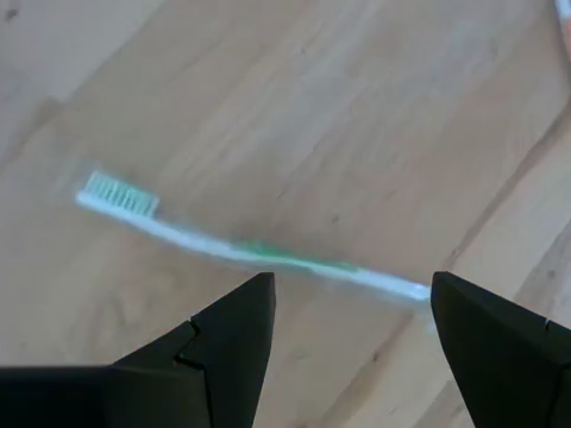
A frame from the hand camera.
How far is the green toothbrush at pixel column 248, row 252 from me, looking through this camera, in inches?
Approximately 7.6 inches.

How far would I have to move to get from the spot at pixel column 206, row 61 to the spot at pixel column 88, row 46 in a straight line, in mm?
~51 millimeters

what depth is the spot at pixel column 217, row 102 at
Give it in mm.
Estimated at 188 millimeters.

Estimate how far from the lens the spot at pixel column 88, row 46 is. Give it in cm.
17.8 centimeters from the camera.

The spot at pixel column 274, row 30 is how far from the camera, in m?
Around 0.191 meters.

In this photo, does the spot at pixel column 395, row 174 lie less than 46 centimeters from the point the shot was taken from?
Yes

